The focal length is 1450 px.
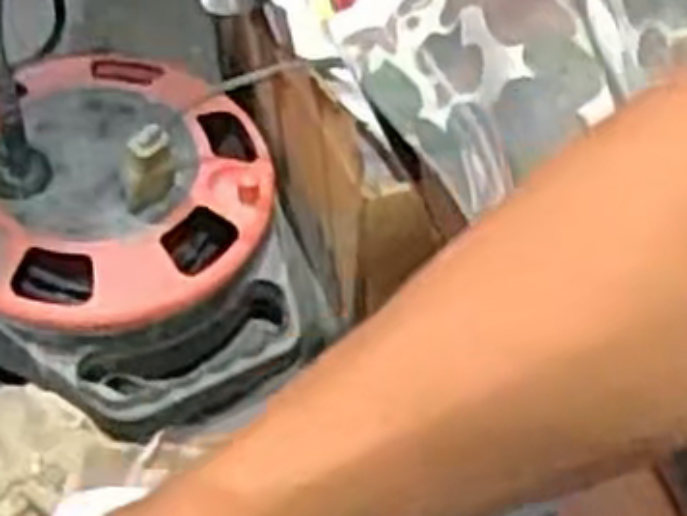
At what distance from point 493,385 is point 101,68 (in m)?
0.551

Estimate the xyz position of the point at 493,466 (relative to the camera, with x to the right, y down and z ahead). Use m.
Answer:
(0.038, 0.053, 0.376)

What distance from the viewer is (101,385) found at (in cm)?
78.7

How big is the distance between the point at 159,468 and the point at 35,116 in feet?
0.731

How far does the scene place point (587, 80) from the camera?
1.487 feet

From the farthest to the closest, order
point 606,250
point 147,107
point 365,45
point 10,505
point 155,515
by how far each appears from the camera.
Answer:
point 147,107 → point 10,505 → point 365,45 → point 155,515 → point 606,250

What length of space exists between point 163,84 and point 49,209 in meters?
0.126

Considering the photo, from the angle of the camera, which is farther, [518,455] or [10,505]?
[10,505]

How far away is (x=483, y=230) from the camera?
369 millimetres

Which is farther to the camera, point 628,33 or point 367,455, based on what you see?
point 628,33

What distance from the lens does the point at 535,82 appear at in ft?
1.504

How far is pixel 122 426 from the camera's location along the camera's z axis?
759 millimetres

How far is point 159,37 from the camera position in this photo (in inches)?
41.91

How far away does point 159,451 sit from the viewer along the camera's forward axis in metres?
0.769

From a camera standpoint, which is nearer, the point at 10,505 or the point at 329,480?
the point at 329,480

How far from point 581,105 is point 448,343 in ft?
0.401

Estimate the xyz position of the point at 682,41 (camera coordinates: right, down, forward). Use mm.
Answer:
(102, -66, 447)

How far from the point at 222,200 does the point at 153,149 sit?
62 mm

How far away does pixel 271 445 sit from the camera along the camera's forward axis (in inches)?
14.99

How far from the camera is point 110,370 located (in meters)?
0.784

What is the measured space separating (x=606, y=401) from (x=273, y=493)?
88 mm

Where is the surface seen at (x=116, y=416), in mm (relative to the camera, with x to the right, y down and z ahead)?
(-119, 83, 757)

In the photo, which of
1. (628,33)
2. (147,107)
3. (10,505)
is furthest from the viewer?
(147,107)
